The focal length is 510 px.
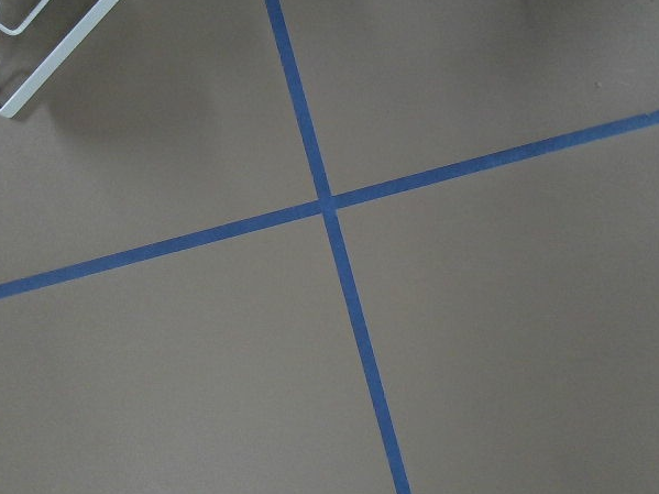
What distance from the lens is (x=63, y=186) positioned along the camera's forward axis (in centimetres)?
37.7

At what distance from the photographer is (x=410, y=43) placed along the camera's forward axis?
367 mm

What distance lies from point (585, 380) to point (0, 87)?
0.473m

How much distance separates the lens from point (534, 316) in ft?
1.194

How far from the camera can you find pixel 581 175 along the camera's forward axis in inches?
14.25

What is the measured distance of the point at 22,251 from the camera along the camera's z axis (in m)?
0.378

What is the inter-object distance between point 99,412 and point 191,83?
0.818 ft

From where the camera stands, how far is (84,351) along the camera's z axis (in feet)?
1.236

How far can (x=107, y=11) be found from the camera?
373 mm

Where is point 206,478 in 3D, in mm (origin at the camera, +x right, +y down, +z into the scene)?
(-90, 169, 374)

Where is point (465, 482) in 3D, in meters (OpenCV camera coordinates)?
(0.099, 0.171, 0.366)

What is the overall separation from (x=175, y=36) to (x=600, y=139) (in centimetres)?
31.3

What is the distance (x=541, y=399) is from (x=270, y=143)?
0.269 metres

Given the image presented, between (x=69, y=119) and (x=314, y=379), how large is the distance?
259 millimetres

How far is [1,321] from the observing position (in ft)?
1.243

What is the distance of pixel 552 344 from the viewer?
36.4cm

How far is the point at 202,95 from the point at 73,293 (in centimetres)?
17.3

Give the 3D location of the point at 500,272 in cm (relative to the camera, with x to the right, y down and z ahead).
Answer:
(12.2, 1.8, 36.5)
